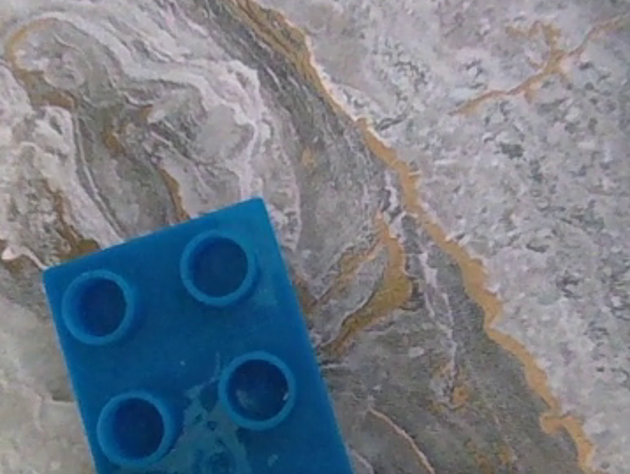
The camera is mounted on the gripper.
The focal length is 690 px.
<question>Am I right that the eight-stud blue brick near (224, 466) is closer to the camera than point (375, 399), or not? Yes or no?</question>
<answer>Yes</answer>
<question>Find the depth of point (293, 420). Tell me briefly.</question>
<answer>Looking through the camera, point (293, 420) is about 8.4cm away.</answer>
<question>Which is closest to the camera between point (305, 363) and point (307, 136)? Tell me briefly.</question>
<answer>Checking point (305, 363) against point (307, 136), the one with less depth is point (305, 363).</answer>
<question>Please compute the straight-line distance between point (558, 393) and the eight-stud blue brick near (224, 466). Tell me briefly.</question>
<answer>Point (558, 393) and the eight-stud blue brick near (224, 466) sit about 5.3cm from each other.</answer>
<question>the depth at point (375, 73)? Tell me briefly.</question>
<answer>The depth of point (375, 73) is 11.3cm.</answer>
